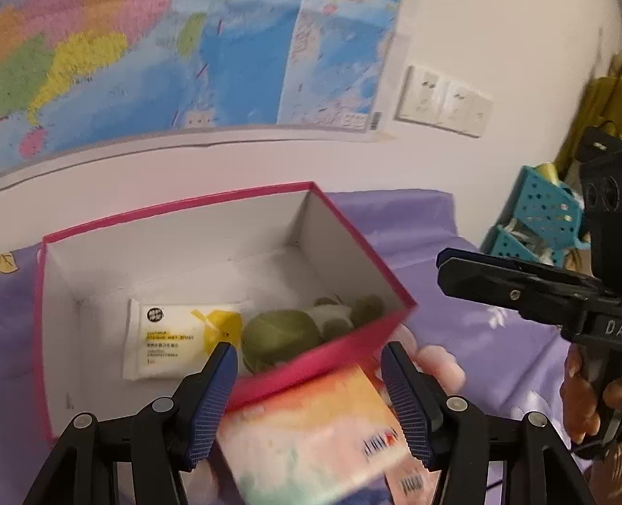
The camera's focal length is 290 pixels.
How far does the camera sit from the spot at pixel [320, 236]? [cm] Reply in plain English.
32.3 cm or so.
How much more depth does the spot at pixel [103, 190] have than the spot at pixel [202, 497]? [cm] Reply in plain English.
About 11.4 cm.
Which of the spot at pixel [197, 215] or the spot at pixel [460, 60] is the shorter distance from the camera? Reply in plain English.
The spot at pixel [197, 215], I think.
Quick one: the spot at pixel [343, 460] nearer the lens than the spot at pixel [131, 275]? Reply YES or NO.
YES
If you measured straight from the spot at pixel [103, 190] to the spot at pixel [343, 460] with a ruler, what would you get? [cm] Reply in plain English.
Just about 33.5 cm.
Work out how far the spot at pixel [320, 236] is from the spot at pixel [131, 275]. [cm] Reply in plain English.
About 20.9 cm apart.
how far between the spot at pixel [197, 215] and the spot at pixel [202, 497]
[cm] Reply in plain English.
About 24.3 cm apart.
